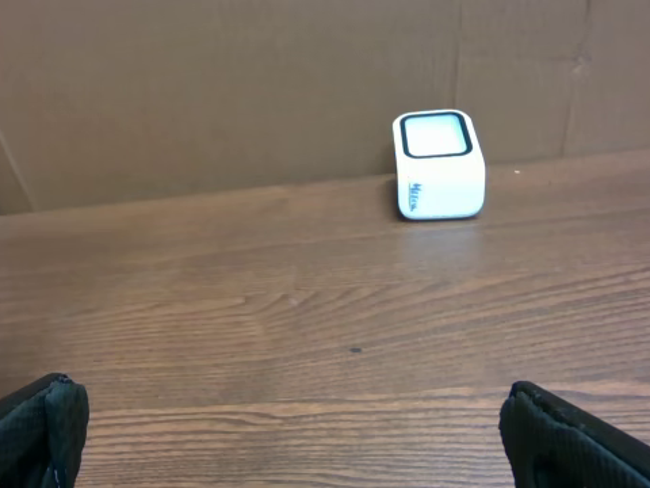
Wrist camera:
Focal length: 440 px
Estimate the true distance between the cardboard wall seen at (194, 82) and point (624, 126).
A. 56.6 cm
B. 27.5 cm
A.
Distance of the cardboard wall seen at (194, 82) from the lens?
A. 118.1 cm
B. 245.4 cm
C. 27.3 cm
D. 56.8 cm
D.
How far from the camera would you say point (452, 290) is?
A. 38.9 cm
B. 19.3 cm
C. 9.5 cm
A.
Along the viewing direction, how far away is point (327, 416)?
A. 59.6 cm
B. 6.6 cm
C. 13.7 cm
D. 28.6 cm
D.
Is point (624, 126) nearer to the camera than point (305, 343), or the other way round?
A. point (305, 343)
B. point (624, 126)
A.
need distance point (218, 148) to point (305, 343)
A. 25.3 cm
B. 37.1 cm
B.
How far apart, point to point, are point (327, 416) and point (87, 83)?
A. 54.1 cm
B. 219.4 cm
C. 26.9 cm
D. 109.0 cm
A.
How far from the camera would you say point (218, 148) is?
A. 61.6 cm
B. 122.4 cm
A.
